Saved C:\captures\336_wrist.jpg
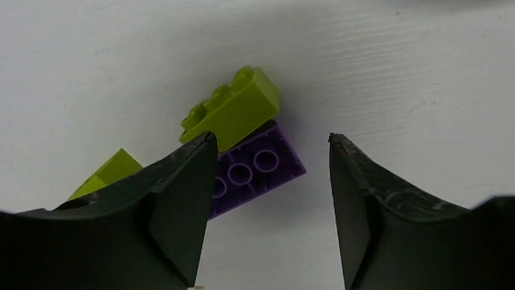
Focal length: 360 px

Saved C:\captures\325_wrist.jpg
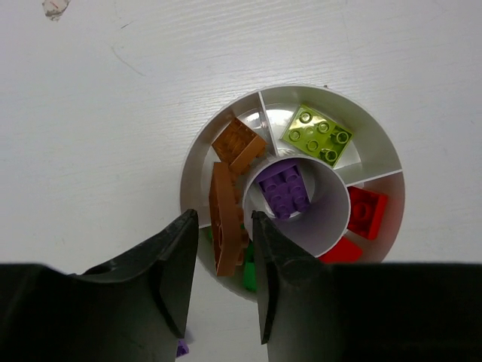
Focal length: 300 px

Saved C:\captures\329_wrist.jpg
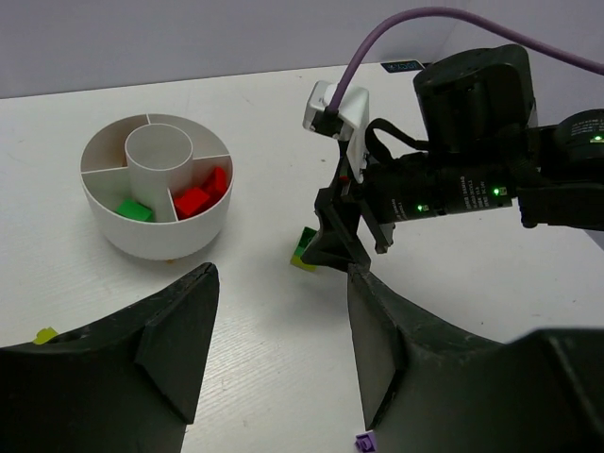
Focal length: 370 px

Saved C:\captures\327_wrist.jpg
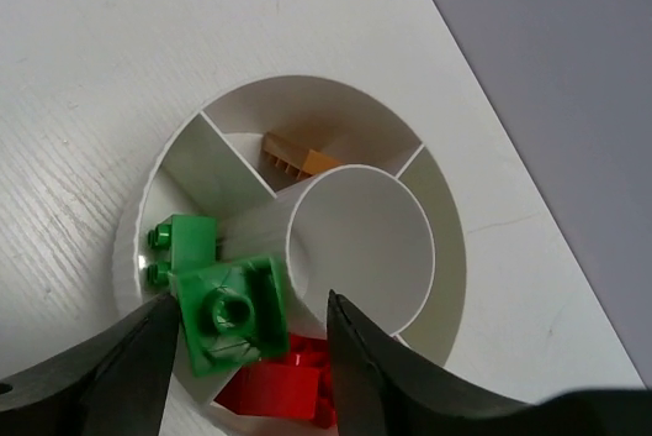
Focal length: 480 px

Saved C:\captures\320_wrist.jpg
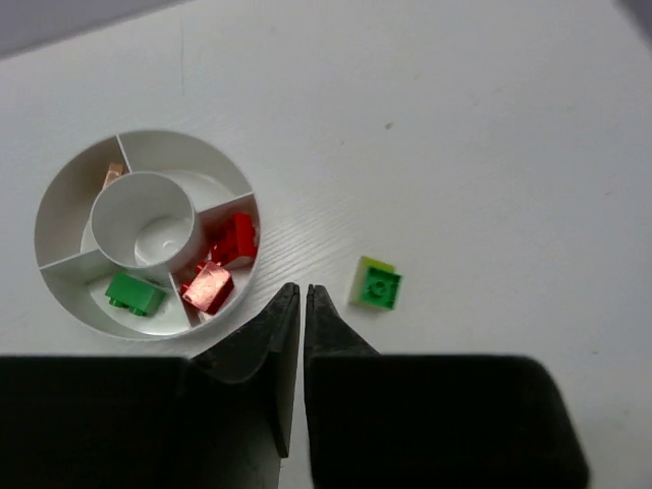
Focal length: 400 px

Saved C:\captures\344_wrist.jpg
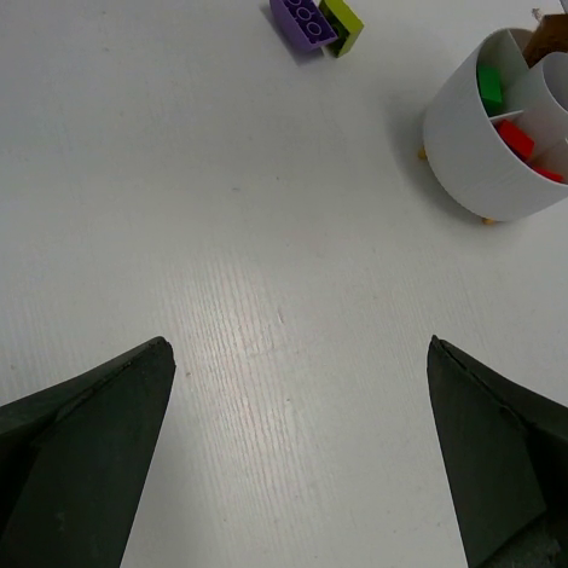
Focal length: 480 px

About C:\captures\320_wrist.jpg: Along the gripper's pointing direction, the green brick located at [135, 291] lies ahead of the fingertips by 2.9 in.
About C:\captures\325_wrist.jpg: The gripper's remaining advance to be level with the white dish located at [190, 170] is 2.2 in.
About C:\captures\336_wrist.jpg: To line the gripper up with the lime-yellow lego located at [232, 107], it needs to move 0.7 in to the left.
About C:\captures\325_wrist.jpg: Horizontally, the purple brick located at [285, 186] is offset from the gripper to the right.
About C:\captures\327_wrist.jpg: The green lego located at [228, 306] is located 0.7 in from the end effector's fingertips.
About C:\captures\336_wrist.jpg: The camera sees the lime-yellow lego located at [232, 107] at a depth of 6.6 in.
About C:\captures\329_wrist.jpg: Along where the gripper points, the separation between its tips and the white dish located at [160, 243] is 5.3 in.
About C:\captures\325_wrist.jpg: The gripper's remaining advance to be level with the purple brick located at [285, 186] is 2.2 in.
